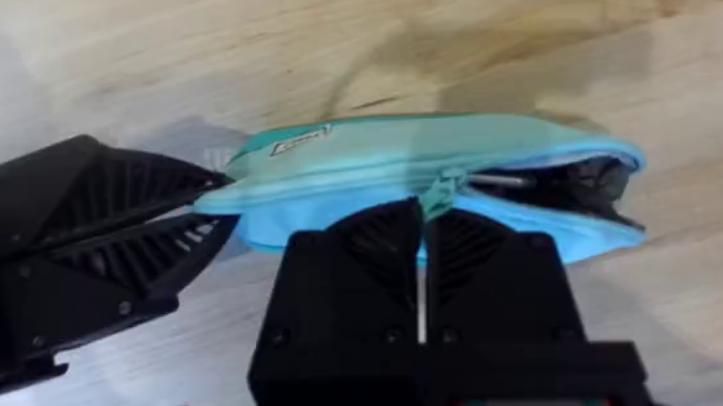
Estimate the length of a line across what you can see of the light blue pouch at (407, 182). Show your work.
True size ≈ 20.4 cm
Opposite edges: (230, 176), (622, 191)
Size in the image = √((622 − 230)² + (191 − 176)²) = 392 px
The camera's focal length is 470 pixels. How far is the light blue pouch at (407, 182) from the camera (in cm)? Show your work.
Depth = focal length × true size ÷ size in the image = 470 × 20.4 ÷ 392 = 24.5 cm
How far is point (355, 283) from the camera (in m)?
0.12
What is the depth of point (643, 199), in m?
0.30
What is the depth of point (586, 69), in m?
0.30
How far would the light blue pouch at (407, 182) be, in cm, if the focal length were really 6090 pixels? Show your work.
Depth = focal length × true size ÷ size in the image = 6090 × 20.4 ÷ 392 = 316.9 cm
